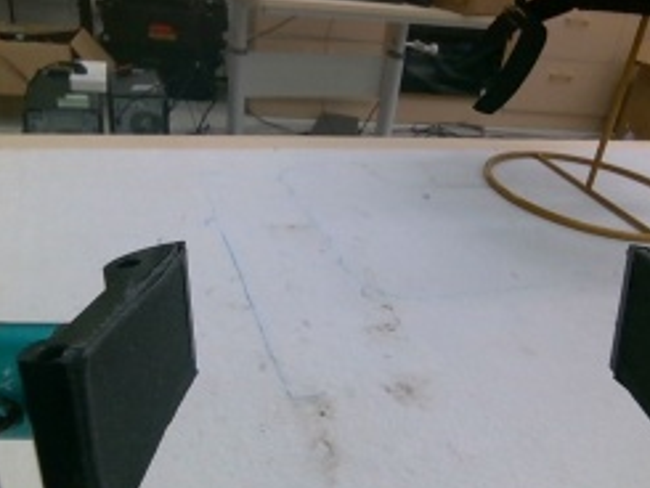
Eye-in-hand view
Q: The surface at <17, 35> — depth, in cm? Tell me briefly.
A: 235.9 centimetres, roughly.
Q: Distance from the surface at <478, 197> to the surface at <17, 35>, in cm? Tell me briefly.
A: approx 250.8 centimetres
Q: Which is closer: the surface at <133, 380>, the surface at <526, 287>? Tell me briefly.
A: Closer: the surface at <133, 380>
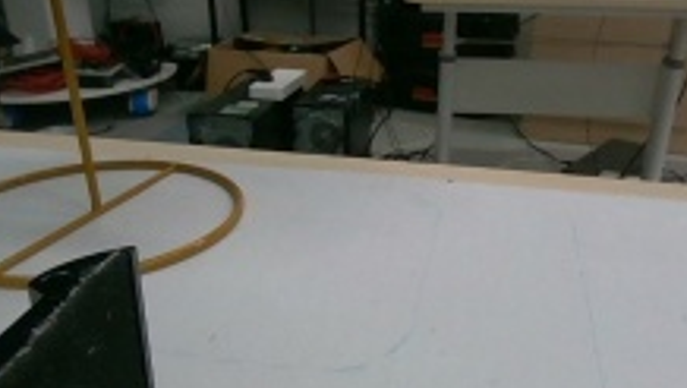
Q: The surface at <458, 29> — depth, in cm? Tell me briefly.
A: 263.5 centimetres, roughly.
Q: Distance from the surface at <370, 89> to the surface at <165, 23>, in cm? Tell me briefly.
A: approx 171.2 centimetres
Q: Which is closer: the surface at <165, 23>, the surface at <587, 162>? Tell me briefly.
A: Closer: the surface at <587, 162>
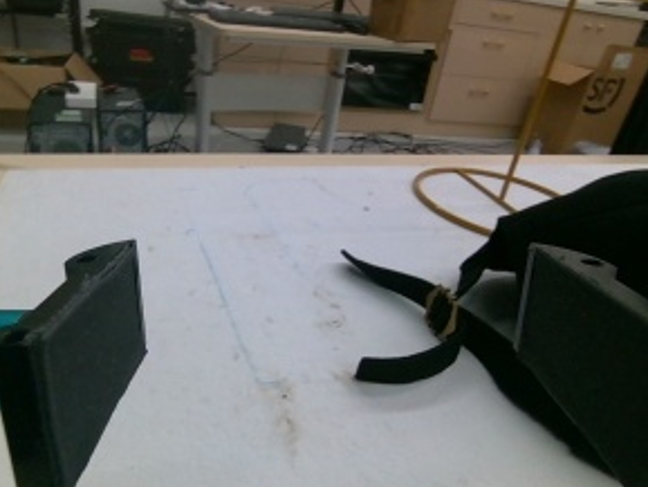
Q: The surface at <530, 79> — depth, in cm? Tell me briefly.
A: 306.3 centimetres, roughly.
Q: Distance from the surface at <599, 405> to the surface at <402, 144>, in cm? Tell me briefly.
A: approx 285.0 centimetres
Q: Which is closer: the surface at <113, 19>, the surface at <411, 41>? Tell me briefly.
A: Closer: the surface at <411, 41>
